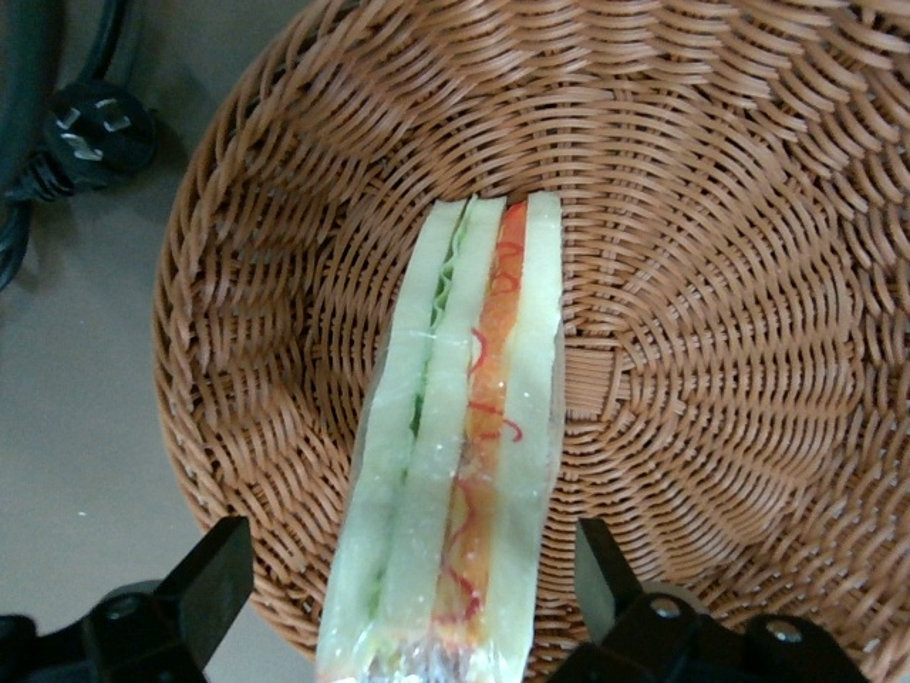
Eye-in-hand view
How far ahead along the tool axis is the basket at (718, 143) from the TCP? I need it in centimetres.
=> roughly 4.4 centimeters
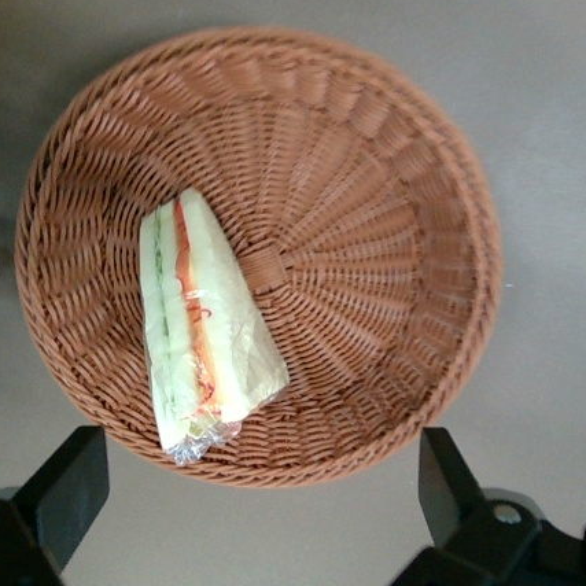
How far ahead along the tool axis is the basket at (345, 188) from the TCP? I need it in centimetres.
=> roughly 19.1 centimeters
